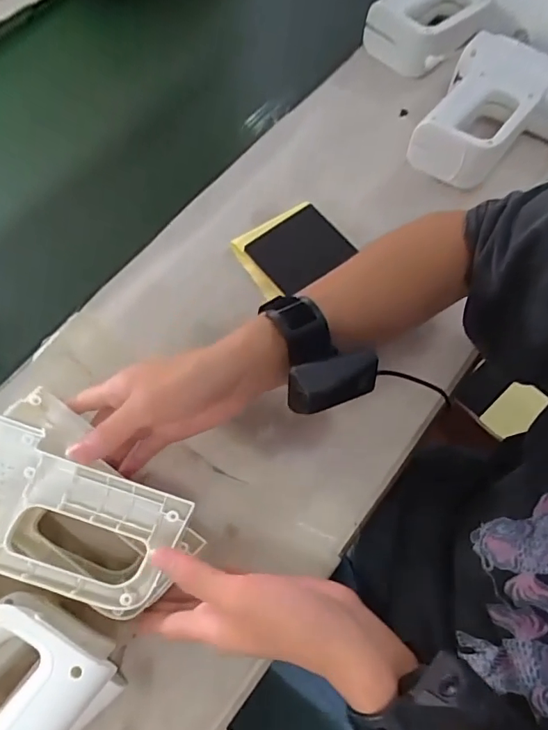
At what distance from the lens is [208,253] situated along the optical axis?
557mm

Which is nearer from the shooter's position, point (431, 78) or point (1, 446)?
point (1, 446)

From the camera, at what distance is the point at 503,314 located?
38.8 cm

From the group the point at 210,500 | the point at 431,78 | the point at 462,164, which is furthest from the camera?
the point at 431,78

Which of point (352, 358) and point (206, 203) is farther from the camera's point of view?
point (206, 203)

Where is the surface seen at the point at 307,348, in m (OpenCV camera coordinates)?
(0.024, -0.008, 0.363)

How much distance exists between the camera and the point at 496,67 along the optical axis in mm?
605

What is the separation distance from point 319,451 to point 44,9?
2.371ft

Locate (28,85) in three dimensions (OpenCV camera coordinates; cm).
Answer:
(-36.5, -40.3, 81.4)

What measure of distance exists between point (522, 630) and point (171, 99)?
1.015 metres

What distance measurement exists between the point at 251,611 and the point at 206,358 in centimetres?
16.5

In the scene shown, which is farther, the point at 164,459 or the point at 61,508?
the point at 164,459

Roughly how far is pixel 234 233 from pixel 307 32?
30.39 inches

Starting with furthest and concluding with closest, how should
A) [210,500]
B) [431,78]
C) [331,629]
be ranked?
1. [431,78]
2. [210,500]
3. [331,629]

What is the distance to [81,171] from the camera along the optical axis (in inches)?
36.11

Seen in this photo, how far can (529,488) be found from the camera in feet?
1.401

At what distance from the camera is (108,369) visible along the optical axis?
0.460 meters

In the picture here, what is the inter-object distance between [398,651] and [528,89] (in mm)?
596

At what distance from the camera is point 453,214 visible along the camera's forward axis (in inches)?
16.96

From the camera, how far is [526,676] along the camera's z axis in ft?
1.060

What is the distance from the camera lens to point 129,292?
51.6 cm

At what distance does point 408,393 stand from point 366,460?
0.072 metres

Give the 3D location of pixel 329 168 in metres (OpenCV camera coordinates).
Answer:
(0.064, -0.221, 0.627)
